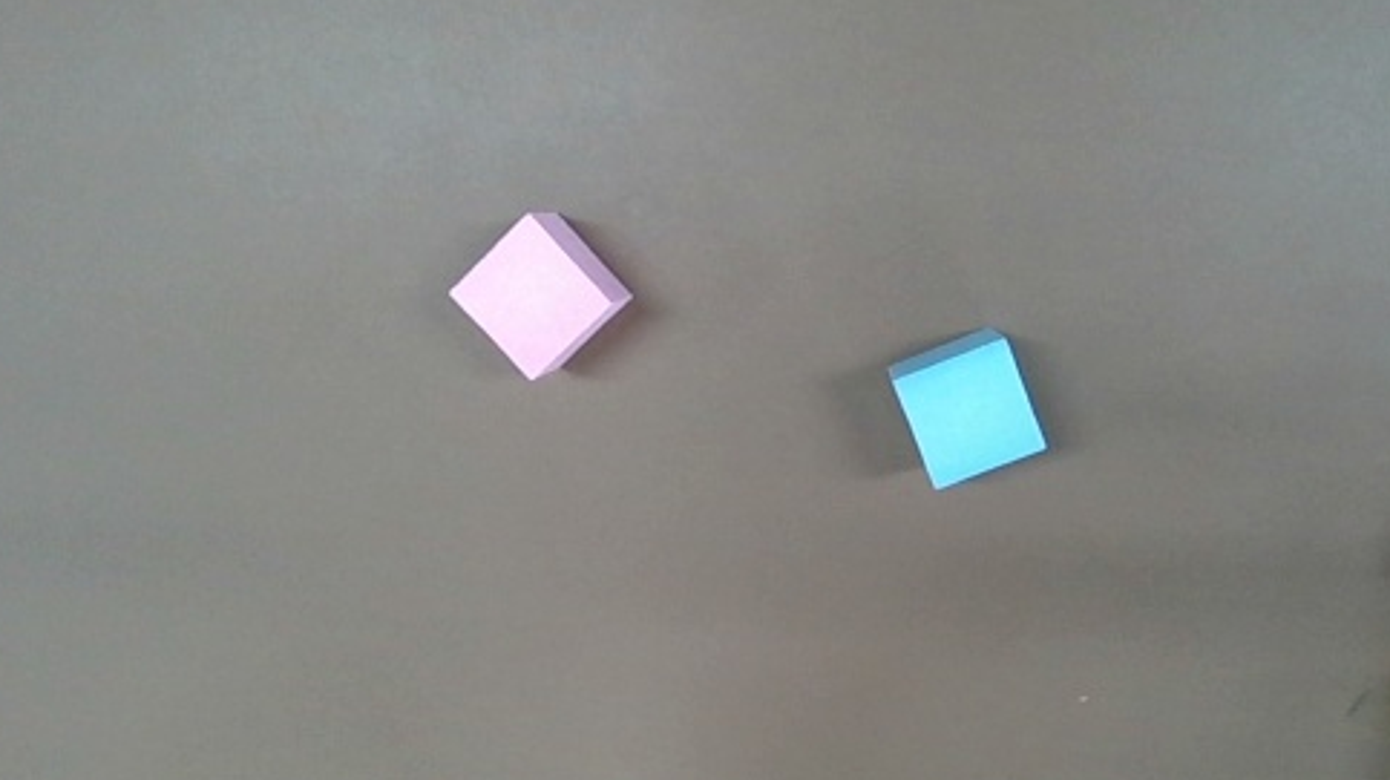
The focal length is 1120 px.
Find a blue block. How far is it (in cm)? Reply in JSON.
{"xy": [959, 392], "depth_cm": 55.7}
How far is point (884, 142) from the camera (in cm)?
59.3
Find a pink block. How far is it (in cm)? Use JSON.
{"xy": [539, 292], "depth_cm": 56.5}
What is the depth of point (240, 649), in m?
0.686
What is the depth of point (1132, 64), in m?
0.575
